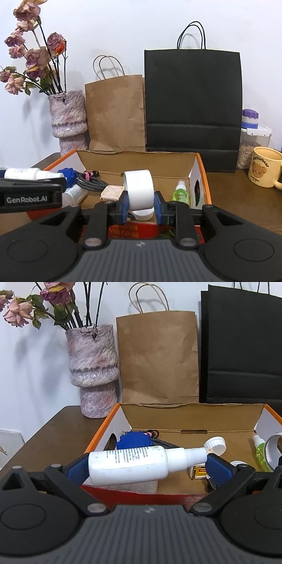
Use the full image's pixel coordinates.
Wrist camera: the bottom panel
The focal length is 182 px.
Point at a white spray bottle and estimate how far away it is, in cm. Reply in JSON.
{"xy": [137, 464], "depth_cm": 12.5}
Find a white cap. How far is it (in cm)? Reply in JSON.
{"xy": [216, 444], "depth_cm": 29.2}
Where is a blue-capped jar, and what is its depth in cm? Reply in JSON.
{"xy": [133, 440], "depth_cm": 26.1}
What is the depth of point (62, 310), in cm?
35.8
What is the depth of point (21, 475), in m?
0.071
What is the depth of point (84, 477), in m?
0.115
